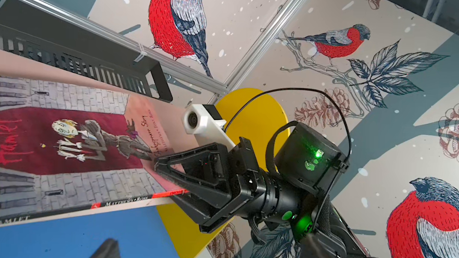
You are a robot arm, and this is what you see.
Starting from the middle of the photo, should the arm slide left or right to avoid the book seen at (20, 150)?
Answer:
right
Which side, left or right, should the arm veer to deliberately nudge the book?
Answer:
left
